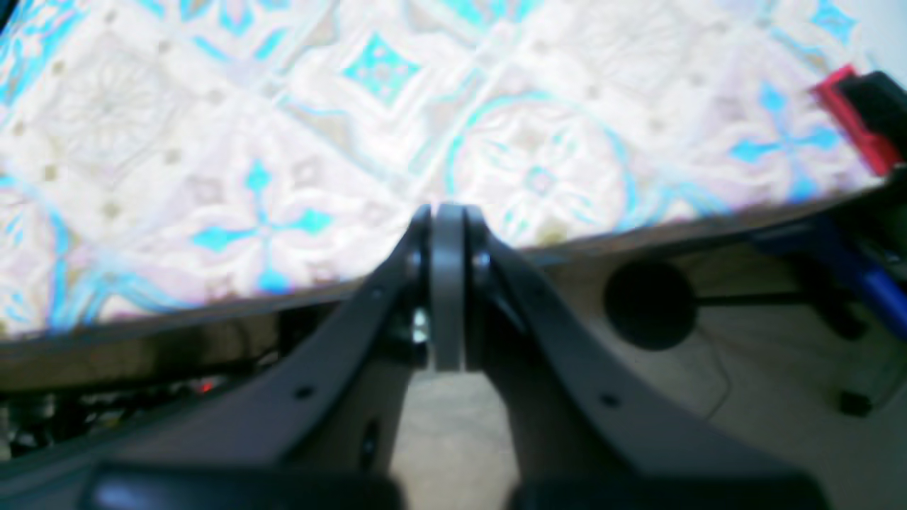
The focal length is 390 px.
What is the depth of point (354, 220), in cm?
17.7
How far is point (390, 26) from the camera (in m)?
0.189
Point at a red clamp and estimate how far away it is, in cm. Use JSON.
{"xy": [851, 112], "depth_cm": 20.5}
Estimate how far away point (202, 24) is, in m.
0.182
